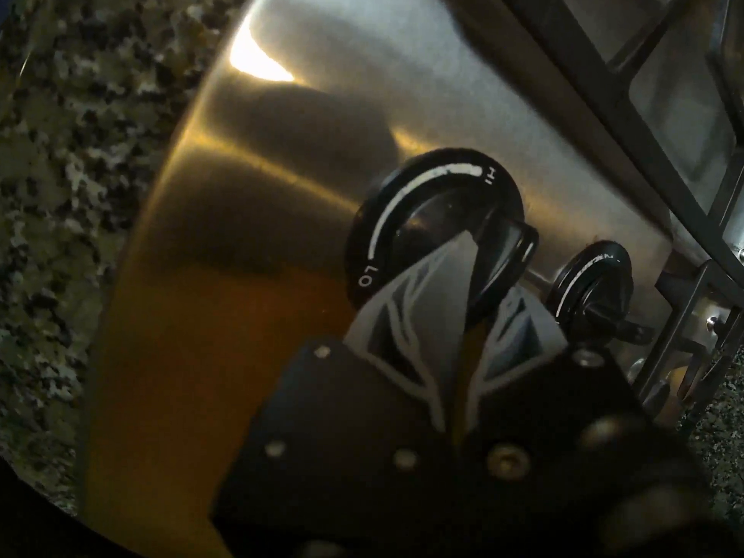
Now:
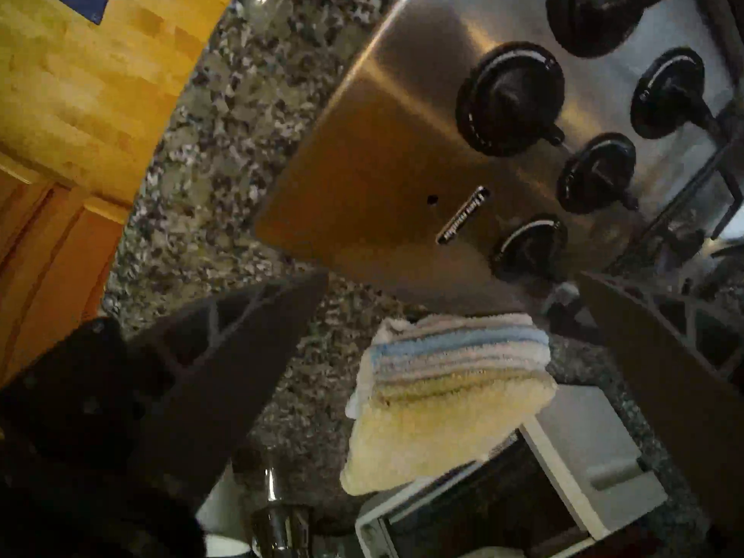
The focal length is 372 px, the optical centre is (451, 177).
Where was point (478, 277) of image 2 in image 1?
out of view
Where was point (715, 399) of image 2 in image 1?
on the gripper
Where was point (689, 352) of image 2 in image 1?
on the gripper
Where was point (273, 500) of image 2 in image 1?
out of view
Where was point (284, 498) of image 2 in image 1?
out of view
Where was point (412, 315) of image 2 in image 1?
out of view
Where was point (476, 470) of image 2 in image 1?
out of view
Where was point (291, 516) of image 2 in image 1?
out of view
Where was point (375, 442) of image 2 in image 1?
out of view
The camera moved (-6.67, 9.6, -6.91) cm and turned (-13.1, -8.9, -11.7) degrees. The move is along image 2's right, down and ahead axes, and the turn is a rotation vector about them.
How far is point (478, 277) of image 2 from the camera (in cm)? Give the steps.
In image 1: out of view, so can't triangulate
Depth ≈ 29.0 cm
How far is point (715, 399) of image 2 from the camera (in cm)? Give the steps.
In image 1: it moves with the camera, so can't triangulate
Depth ≈ 5.7 cm
